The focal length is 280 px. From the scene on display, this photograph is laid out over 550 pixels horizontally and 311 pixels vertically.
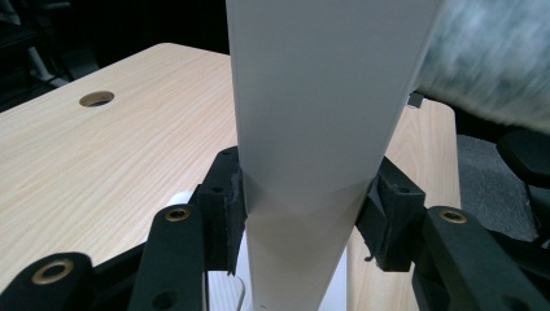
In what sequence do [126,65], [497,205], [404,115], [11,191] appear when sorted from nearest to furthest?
1. [11,191]
2. [404,115]
3. [126,65]
4. [497,205]

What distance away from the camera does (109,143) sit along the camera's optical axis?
0.356m

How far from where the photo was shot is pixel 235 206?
8.2cm

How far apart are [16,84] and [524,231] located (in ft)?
8.416

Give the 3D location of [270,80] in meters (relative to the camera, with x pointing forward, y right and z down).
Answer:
(0.066, -0.001, -0.018)

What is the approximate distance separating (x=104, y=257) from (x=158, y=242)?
0.230 metres

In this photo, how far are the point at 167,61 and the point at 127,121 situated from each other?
0.689ft

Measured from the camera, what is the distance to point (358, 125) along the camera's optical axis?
0.070 metres

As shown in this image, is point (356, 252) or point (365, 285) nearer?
point (365, 285)

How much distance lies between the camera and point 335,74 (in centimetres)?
6.2

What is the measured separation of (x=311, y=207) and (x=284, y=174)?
0.054ft

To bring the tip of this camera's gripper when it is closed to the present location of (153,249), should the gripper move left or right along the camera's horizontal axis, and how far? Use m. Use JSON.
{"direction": "left", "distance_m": 0.034}

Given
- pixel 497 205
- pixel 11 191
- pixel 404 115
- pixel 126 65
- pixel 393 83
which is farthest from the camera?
pixel 497 205

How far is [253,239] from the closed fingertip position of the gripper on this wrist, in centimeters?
3.2

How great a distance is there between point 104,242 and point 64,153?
6.22 inches

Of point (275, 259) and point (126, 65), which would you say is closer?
point (275, 259)

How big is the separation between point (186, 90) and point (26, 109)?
0.227 metres

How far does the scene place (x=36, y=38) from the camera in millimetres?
1291

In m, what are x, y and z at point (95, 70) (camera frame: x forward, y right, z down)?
(1.893, -1.217, -0.578)

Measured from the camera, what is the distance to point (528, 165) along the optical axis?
357mm

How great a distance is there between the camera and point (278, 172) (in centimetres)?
8.5

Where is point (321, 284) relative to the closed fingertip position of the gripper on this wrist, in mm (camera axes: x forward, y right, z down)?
(23, 13, 55)

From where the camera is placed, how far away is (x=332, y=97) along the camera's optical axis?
0.217 ft

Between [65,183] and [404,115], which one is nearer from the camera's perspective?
[65,183]

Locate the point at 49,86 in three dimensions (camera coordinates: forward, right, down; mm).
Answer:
(1612, -1299, -403)

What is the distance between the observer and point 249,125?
0.075 meters

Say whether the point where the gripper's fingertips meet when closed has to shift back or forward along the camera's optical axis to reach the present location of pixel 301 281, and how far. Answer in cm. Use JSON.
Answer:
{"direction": "forward", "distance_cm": 2.3}
